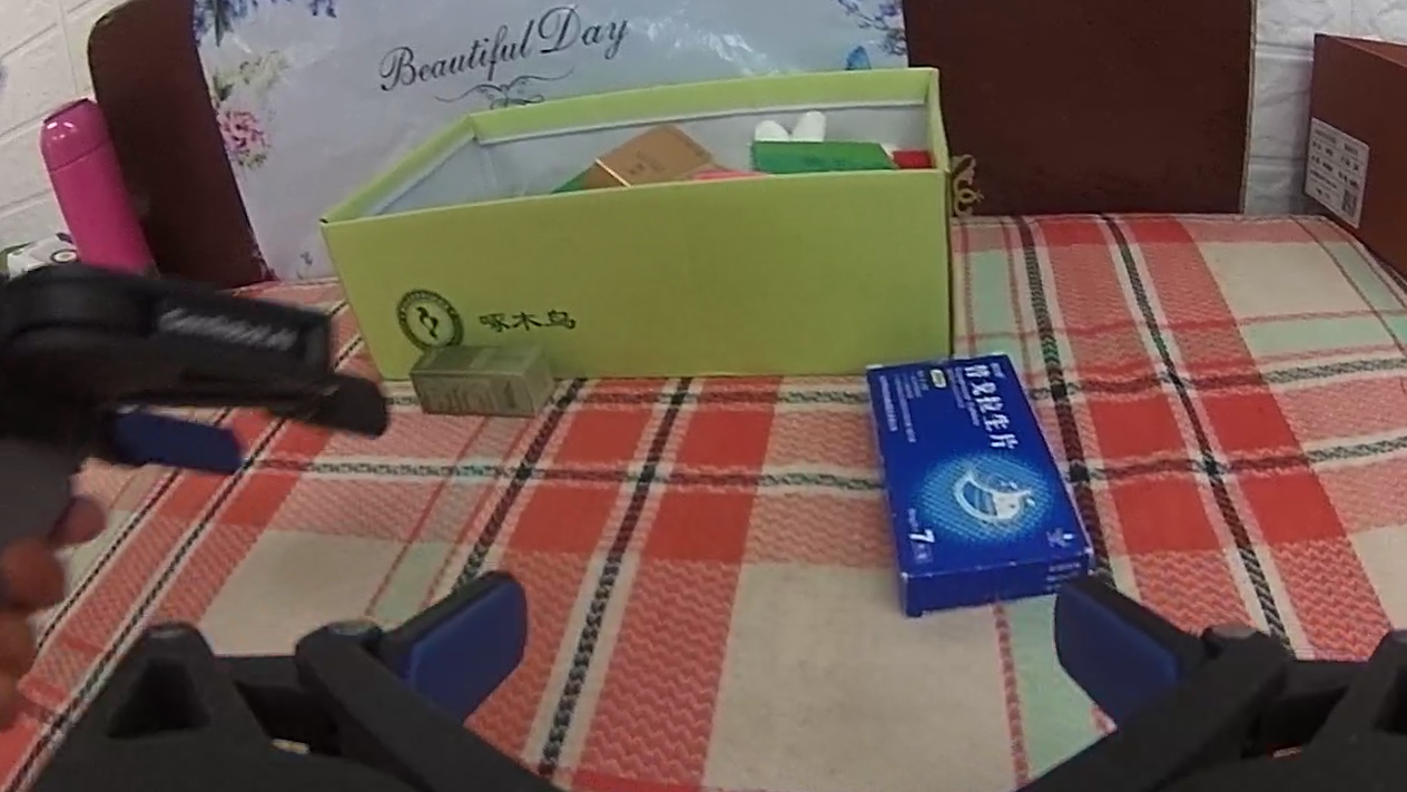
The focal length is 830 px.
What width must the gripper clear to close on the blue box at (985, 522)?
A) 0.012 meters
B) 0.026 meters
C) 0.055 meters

C

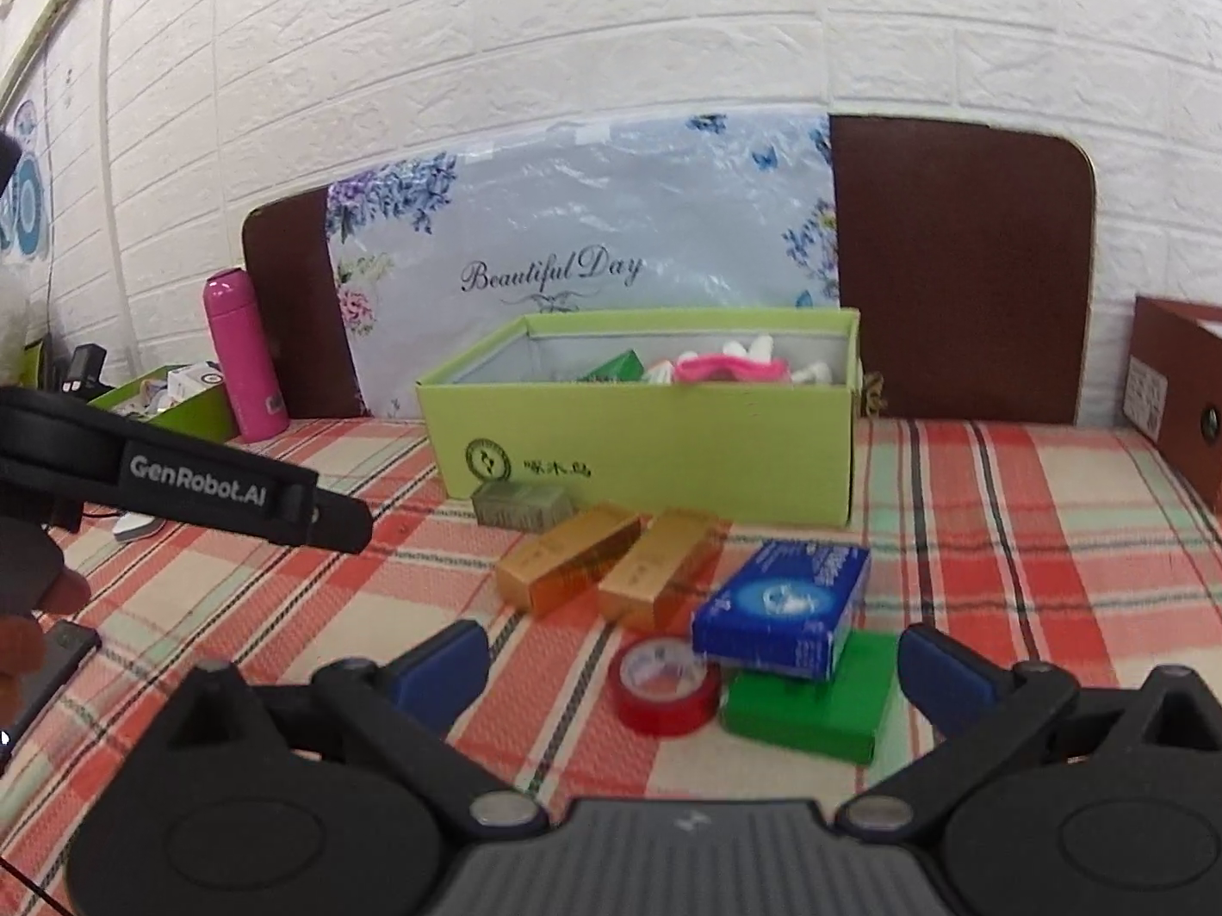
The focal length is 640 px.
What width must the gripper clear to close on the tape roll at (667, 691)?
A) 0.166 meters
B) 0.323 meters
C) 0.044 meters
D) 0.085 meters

C

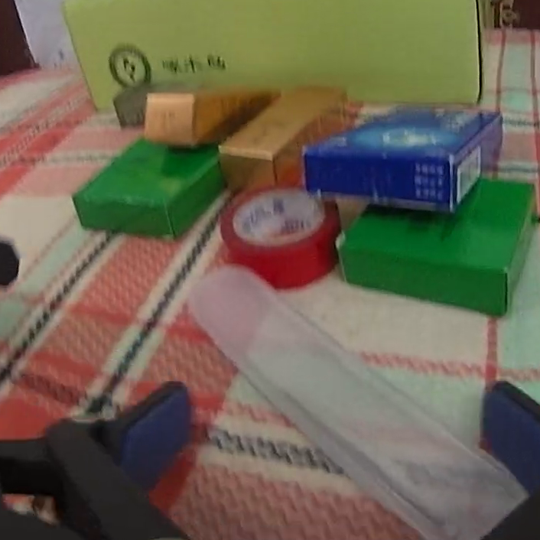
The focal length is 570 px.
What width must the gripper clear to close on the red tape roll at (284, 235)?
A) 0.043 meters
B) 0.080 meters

A

